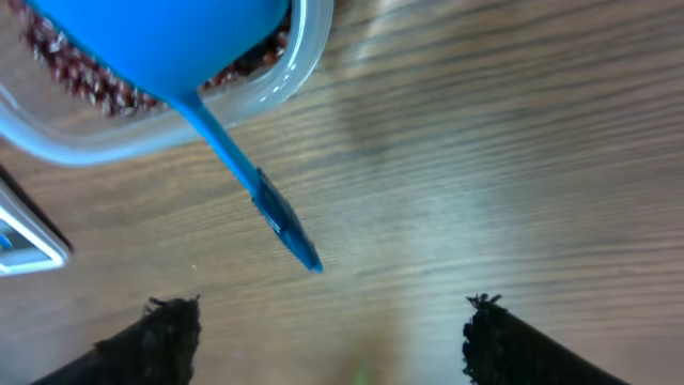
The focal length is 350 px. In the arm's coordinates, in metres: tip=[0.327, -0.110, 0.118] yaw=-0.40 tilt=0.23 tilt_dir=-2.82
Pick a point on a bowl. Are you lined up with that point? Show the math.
Bowl: at (53, 124)
Going straight down, the gripper lands at: (377, 135)
Gap right in the image ≈ -0.143 m
Gap up in the image ≈ 0.021 m
Image right, in the arm's axes = (cos(yaw), sin(yaw)) = (cos(-0.40), sin(-0.40)) = (0.921, -0.389)
Image up, in the arm's axes = (-sin(yaw), cos(yaw)) = (0.389, 0.921)
Move = gap right × image right + gap up × image up = -0.143 × (0.921, -0.389) + 0.021 × (0.389, 0.921) = (-0.124, 0.075) m
New position = tip + move = (0.327, -0.110) + (-0.124, 0.075) = (0.203, -0.035) m
Length of the move = √((-0.124)² + 0.075²) = 0.145 m
Lined up (within 0.02 m)? 0.145 ≥ 0.02, so no
